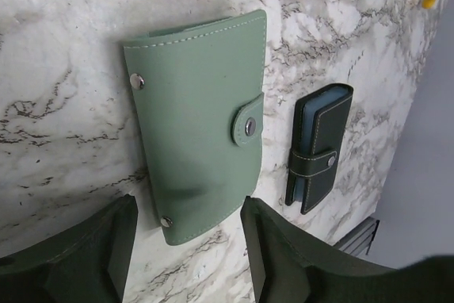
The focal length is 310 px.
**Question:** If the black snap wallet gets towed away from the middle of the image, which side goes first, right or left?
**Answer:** Right.

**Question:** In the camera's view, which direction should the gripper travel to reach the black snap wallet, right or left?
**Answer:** Right.

